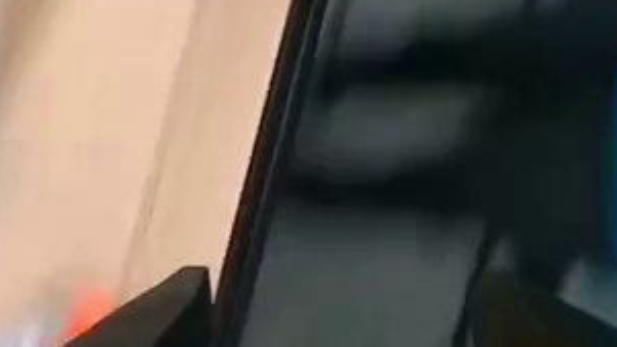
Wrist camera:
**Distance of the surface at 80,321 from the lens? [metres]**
about 0.270 metres

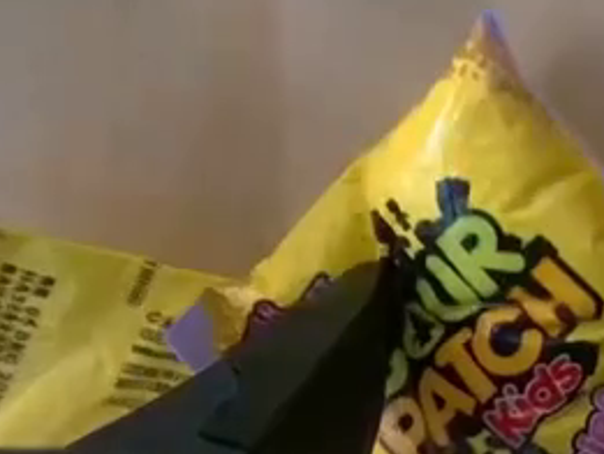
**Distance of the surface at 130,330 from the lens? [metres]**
about 0.113 metres

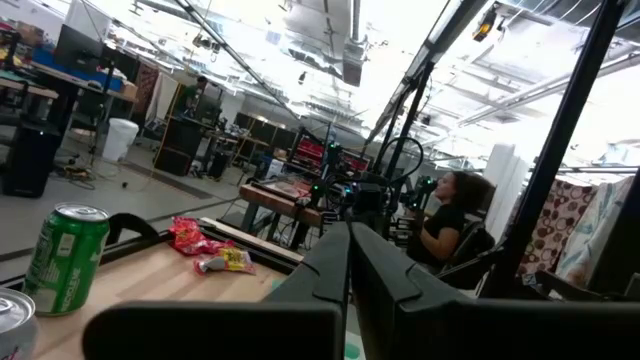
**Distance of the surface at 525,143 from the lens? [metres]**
about 4.354 metres

